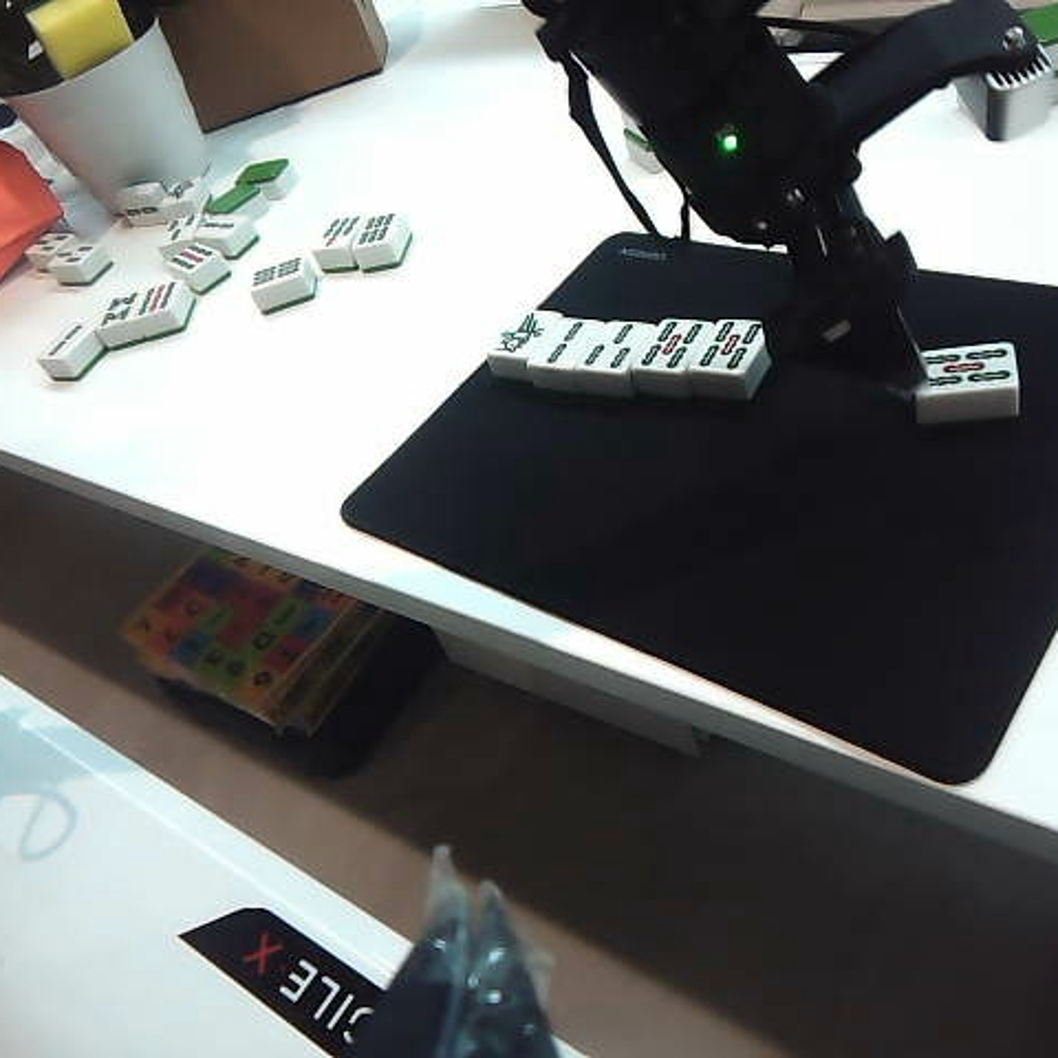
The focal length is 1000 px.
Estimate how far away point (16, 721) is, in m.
0.507
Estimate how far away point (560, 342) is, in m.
0.580
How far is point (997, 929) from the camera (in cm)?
103.1
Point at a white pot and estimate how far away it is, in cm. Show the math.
Position in the image: (117, 122)
Edge pixels: (61, 159), (186, 94)
Size in pixels = sqrt((186 - 61)^2 + (159 - 94)^2) = 141 px
True size: about 13.1 cm
Distance from the camera = focal length * true size / size in pixels = 1000 * 13.1 / 141 = 92.9 cm
